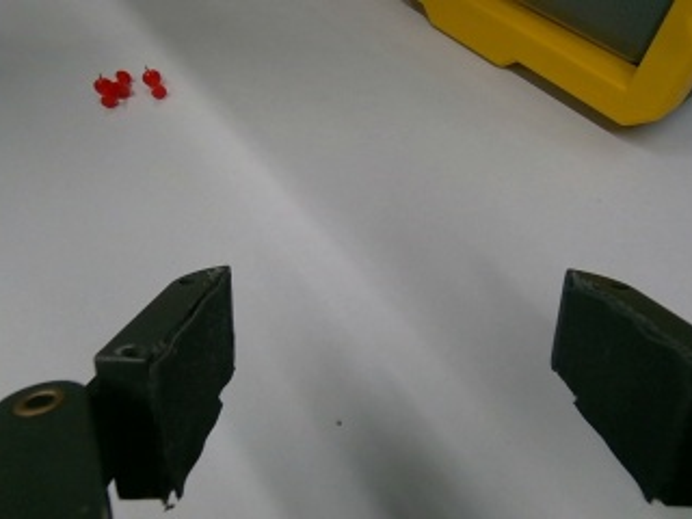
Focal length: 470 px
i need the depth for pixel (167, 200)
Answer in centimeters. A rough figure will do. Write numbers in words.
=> twenty centimetres
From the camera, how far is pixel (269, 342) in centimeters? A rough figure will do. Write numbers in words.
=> sixteen centimetres
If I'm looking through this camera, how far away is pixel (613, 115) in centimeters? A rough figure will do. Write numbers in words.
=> twenty centimetres
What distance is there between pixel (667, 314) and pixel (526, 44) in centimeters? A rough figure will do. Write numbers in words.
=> seventeen centimetres
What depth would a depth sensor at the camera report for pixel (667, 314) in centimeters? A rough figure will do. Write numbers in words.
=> eight centimetres
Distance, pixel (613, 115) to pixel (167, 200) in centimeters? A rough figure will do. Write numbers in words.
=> nineteen centimetres
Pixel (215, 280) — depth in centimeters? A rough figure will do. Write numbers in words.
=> nine centimetres
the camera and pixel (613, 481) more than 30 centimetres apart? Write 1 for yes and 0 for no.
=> 0
